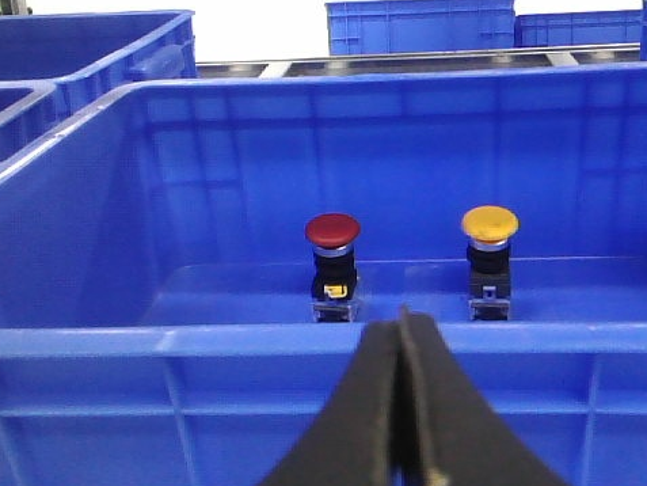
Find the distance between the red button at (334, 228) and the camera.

About 466mm

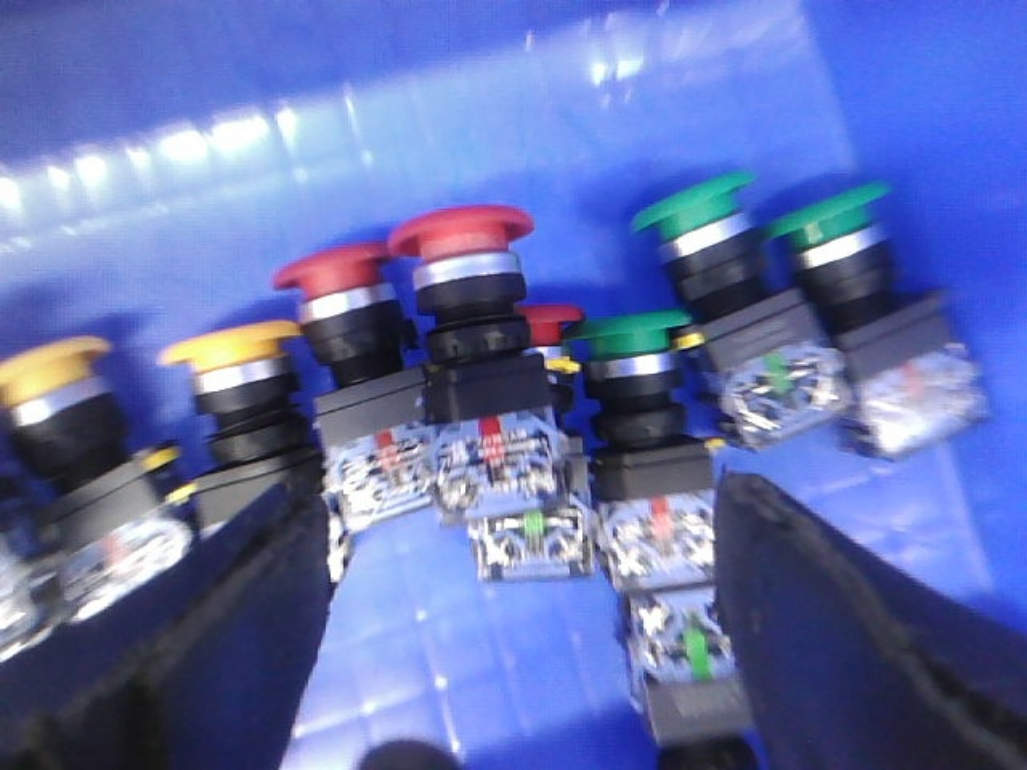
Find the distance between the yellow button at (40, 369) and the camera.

About 207mm

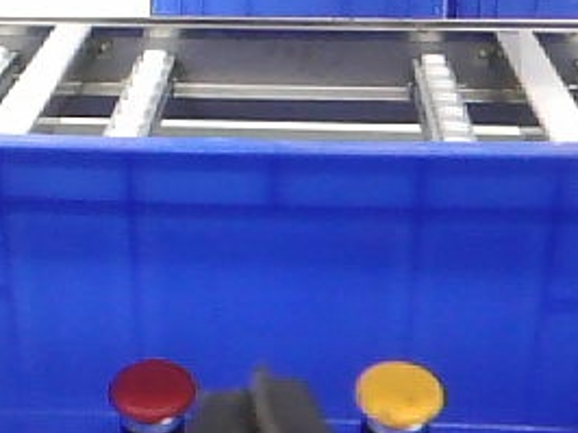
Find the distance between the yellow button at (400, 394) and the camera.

About 468mm

